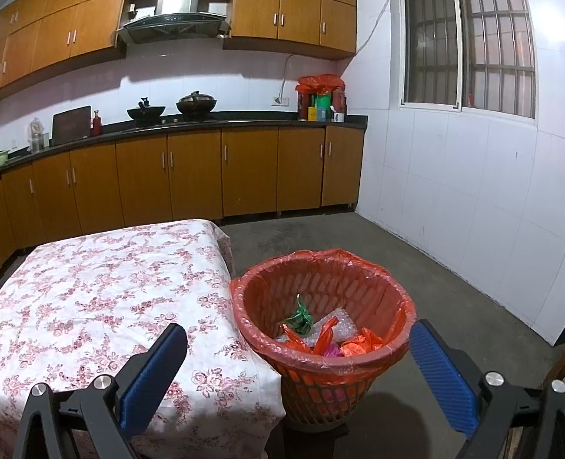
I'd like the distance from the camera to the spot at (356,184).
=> 225.4 centimetres
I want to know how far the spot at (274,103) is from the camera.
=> 230.6 centimetres
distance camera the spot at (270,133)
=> 186.3 centimetres
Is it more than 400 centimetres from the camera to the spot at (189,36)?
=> no
